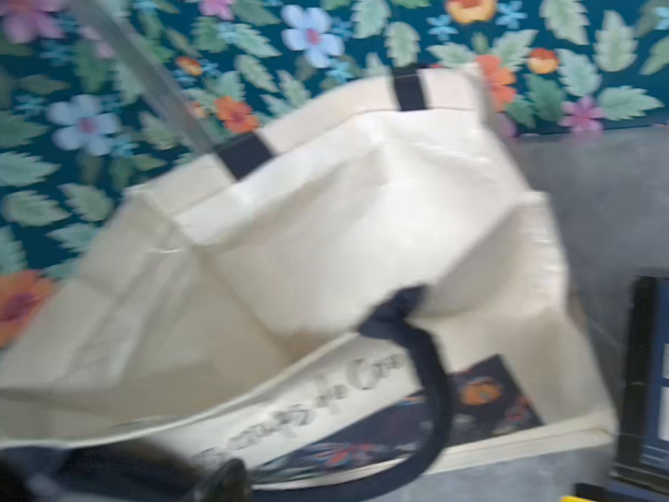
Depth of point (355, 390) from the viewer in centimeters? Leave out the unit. 23
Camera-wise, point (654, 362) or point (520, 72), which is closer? point (654, 362)
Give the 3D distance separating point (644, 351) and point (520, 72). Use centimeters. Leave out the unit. 37
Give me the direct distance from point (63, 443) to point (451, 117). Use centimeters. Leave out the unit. 28
